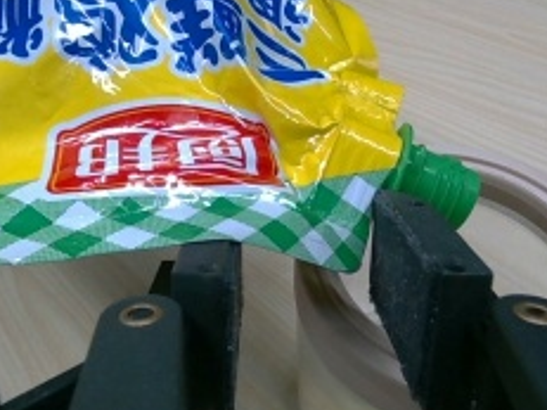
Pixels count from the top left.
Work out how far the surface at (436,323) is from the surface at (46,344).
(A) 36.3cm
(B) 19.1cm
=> (B)
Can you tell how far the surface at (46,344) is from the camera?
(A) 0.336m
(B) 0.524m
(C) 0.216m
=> (C)
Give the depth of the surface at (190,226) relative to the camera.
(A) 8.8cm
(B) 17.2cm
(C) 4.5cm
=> (A)
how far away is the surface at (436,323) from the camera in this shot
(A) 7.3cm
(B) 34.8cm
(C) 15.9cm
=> (A)
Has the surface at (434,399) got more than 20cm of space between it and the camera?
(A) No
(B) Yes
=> (A)
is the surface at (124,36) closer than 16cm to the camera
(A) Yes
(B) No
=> (A)
